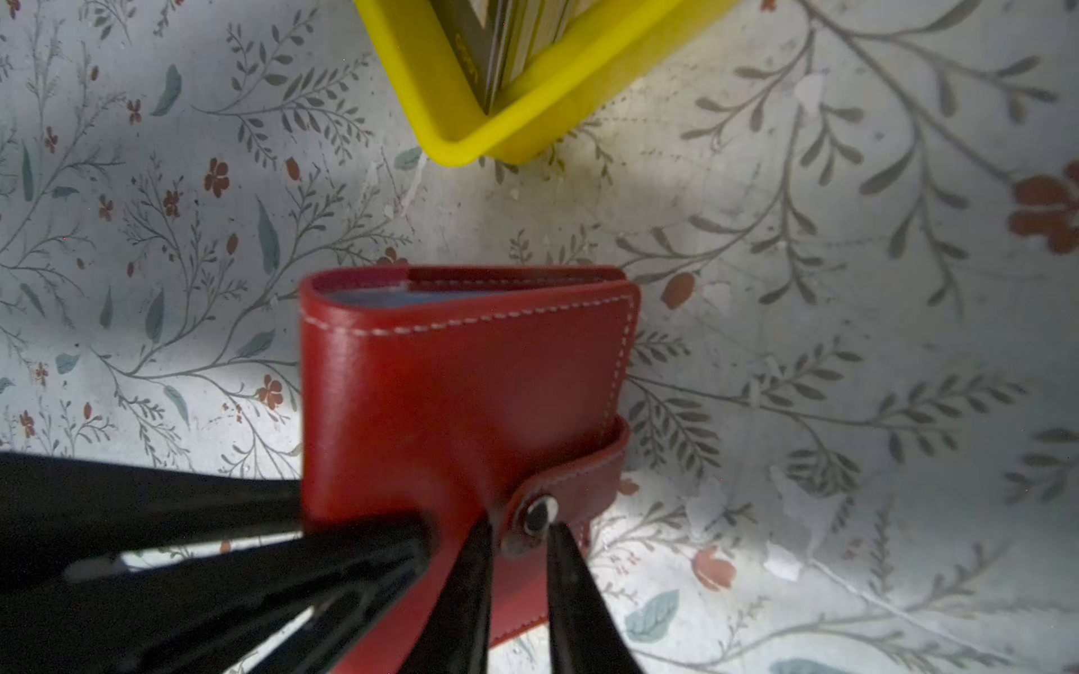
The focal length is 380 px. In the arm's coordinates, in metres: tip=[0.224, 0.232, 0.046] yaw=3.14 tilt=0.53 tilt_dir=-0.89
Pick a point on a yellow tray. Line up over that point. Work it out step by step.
Yellow tray: at (620, 38)
Spot straight below the gripper: (526, 546)
Gap right in the image ≈ 0.023 m
Gap up in the image ≈ 0.105 m
Image right, in the arm's axes = (cos(yaw), sin(yaw)) = (cos(3.14), sin(3.14)) = (-1.000, 0.002)
Image up, in the arm's axes = (-sin(yaw), cos(yaw)) = (-0.002, -1.000)
Move = gap right × image right + gap up × image up = 0.023 × (-1.000, 0.002) + 0.105 × (-0.002, -1.000) = (-0.023, -0.105) m
Target = tip + move = (0.224, 0.232) + (-0.023, -0.105) = (0.201, 0.127) m
Distance to move = √((-0.023)² + (-0.105)²) = 0.107 m
Lined up before the move (within 0.02 m)? 0.107 ≥ 0.02, so no
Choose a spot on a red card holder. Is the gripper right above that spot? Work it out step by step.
Red card holder: at (462, 368)
Spot straight below the gripper: (526, 546)
Gap right in the image ≈ -0.001 m
Gap up in the image ≈ 0.045 m
Image right, in the arm's axes = (cos(yaw), sin(yaw)) = (cos(3.14), sin(3.14)) = (-1.000, 0.002)
Image up, in the arm's axes = (-sin(yaw), cos(yaw)) = (-0.002, -1.000)
Move = gap right × image right + gap up × image up = -0.001 × (-1.000, 0.002) + 0.045 × (-0.002, -1.000) = (0.001, -0.045) m
Target = tip + move = (0.224, 0.232) + (0.001, -0.045) = (0.225, 0.187) m
Distance to move = √(0.001² + (-0.045)²) = 0.045 m
Lined up (within 0.02 m)? 0.045 ≥ 0.02, so no
